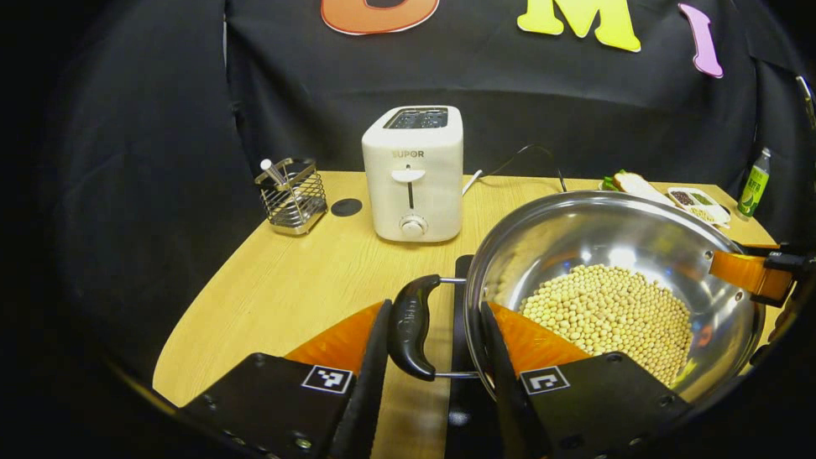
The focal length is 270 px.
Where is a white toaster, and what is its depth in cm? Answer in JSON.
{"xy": [410, 143], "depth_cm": 27.1}
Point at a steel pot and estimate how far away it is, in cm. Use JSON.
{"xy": [583, 226], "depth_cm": 22.0}
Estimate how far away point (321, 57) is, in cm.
46.6
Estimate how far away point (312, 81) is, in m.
0.494
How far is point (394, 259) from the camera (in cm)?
31.0
